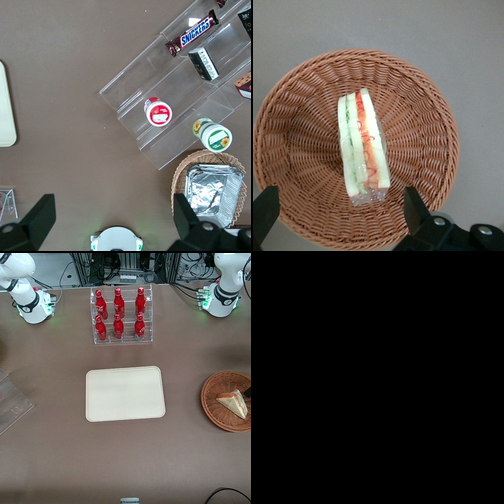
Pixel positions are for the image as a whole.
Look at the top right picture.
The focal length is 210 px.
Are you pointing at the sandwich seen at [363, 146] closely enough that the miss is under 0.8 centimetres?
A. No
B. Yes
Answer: A
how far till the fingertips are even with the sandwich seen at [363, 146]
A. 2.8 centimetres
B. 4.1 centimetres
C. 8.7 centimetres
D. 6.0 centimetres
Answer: C
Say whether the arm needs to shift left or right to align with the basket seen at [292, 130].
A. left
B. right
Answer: A
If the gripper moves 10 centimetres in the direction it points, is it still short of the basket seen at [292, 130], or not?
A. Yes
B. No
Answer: A
